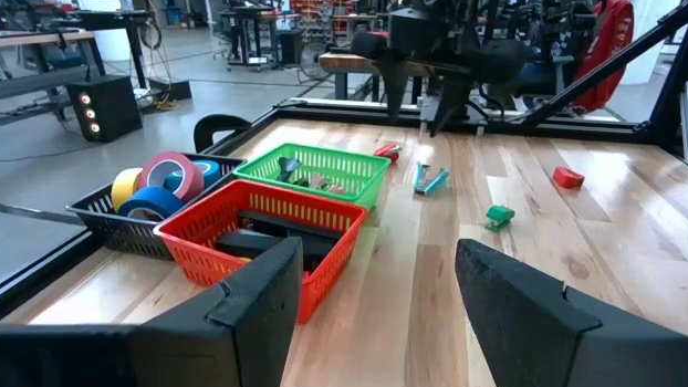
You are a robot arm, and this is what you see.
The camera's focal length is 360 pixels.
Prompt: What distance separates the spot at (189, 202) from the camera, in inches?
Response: approximately 14.6 in

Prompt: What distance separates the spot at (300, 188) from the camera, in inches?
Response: approximately 14.7 in

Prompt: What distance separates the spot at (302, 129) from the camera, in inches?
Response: approximately 27.4 in

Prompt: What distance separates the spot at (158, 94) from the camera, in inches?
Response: approximately 118.9 in

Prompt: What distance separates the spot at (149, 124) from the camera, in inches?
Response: approximately 108.7 in

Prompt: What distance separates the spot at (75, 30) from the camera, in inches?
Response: approximately 81.6 in

